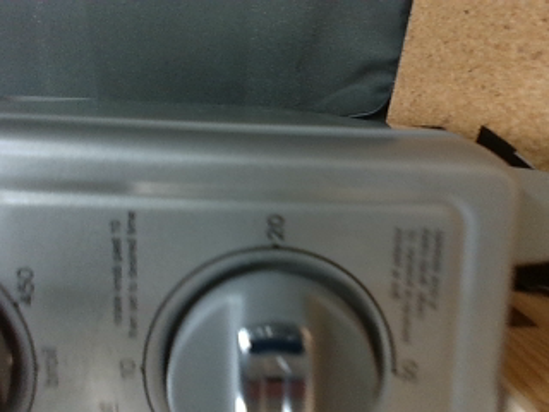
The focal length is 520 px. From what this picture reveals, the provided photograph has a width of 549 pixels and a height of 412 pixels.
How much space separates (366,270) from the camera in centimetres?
8.9

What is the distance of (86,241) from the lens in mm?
85

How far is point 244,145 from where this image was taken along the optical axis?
0.087m

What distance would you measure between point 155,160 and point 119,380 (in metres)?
0.038

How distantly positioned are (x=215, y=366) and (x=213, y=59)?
0.290m

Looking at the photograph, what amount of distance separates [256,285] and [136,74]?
29.7cm

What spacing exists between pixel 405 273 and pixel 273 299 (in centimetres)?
2.4

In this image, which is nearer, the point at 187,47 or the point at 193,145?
the point at 193,145

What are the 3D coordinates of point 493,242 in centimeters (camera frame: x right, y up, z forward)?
(3.7, -0.7, 9.2)

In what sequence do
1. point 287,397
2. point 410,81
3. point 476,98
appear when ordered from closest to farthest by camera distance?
point 287,397 < point 476,98 < point 410,81

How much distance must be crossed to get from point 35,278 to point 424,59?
26.1cm

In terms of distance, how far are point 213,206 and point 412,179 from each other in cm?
3.4

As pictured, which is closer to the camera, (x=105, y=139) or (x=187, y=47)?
(x=105, y=139)

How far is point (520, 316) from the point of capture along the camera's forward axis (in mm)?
139

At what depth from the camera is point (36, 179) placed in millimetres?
84

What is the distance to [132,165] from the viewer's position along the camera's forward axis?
84mm

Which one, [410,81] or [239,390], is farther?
[410,81]

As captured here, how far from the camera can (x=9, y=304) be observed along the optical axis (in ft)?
0.284

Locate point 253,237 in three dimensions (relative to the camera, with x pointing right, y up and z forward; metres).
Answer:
(-0.005, -0.005, 0.087)

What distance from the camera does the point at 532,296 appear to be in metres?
0.152

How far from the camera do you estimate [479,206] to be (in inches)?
3.56

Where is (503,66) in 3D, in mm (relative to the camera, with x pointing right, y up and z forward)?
(93, 58, 222)

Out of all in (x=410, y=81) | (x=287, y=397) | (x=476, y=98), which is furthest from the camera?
(x=410, y=81)
